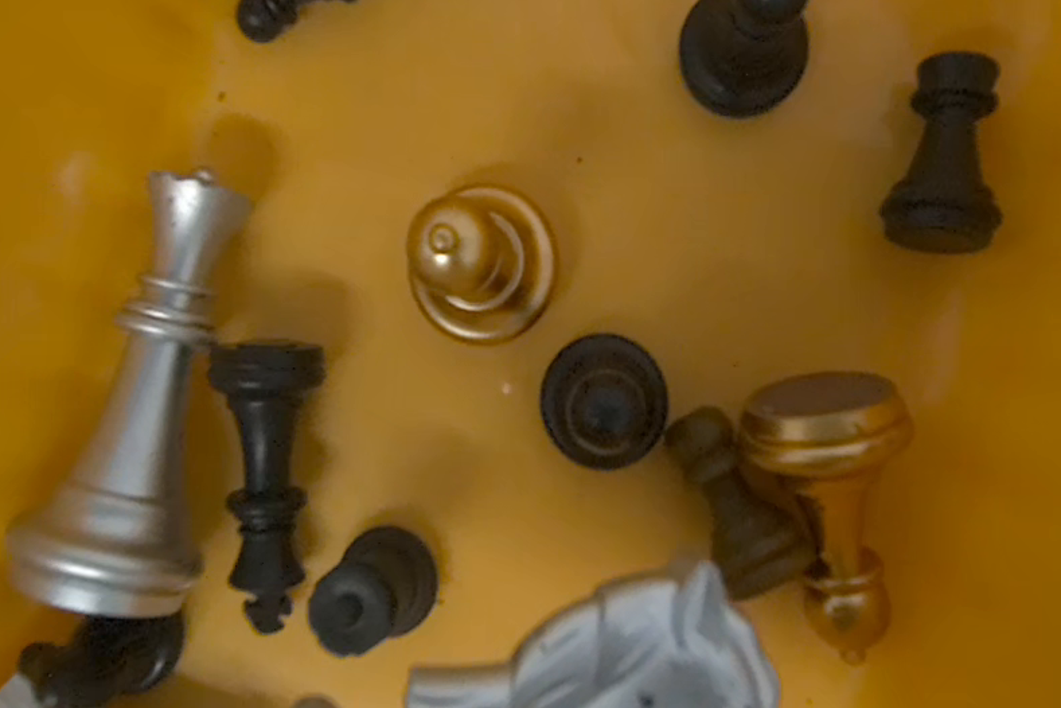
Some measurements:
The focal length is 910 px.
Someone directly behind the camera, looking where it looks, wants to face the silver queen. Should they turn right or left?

left

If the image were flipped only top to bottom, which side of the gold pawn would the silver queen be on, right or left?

left

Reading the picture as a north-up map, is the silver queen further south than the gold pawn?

yes

